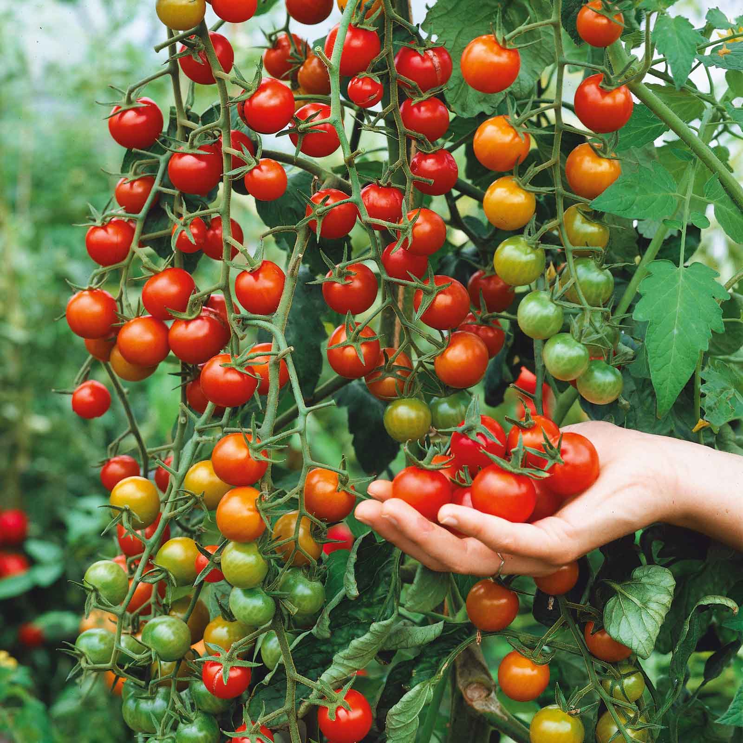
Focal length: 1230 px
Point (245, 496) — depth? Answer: The depth is 56.4 cm.
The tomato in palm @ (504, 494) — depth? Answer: The depth is 56.5 cm.
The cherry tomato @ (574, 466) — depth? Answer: The depth is 58.9 cm.
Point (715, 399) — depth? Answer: The depth is 64.3 cm.
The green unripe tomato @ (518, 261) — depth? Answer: The depth is 60.5 cm.
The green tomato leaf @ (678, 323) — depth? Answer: The depth is 59.1 cm.
